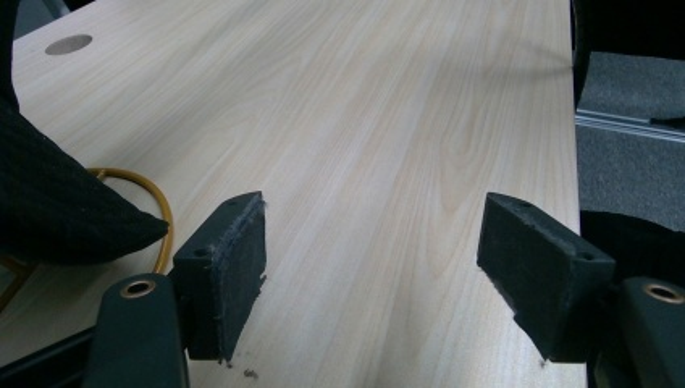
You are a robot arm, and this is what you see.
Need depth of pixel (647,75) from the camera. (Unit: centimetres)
Around 135.1 centimetres.
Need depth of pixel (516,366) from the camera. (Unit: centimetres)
Around 15.0 centimetres.
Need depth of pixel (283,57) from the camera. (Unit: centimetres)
Around 34.1 centimetres.
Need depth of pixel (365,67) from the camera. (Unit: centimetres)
Around 31.8 centimetres.
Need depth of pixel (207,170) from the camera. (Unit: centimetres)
Around 24.4 centimetres.
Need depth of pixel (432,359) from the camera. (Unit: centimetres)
Around 15.4 centimetres.
